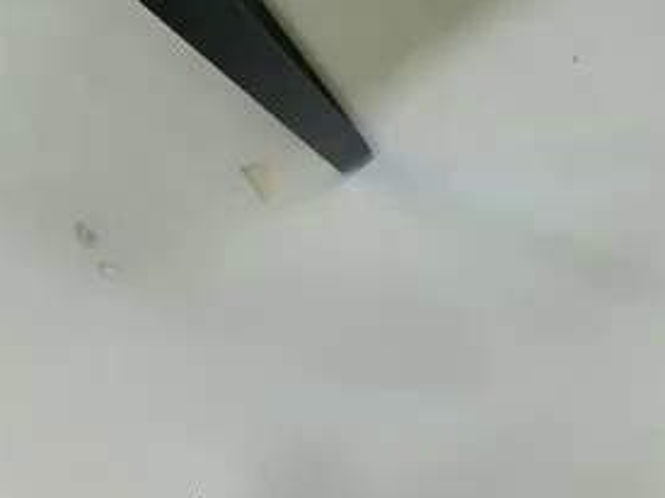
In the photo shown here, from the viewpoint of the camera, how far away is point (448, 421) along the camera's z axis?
0.24 metres

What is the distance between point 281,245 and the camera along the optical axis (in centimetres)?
25.5

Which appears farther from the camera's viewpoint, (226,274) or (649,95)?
(226,274)

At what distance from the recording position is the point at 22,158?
28.2 centimetres

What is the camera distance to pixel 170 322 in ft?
0.86

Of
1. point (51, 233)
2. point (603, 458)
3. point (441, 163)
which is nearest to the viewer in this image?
point (603, 458)

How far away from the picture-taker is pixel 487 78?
246 millimetres

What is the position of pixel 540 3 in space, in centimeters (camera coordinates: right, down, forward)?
(6.0, -7.2, 24.5)

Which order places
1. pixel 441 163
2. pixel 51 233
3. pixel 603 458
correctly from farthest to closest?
1. pixel 51 233
2. pixel 441 163
3. pixel 603 458

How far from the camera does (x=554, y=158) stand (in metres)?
0.24

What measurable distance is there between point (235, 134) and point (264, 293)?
0.05 m

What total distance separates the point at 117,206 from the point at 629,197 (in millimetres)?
154

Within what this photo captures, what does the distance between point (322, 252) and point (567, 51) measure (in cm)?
9.1

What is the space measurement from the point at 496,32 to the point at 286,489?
146 millimetres

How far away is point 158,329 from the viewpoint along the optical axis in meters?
0.26

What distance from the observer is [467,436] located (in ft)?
0.77

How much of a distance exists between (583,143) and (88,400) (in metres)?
0.17

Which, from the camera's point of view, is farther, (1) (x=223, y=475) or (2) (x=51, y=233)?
(2) (x=51, y=233)

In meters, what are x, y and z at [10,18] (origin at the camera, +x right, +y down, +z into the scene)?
(-0.115, -0.081, 0.291)

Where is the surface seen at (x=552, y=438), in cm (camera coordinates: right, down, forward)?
(5.9, 5.2, 23.0)

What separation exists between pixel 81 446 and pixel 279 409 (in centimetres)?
6.7

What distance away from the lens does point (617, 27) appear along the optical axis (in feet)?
0.78
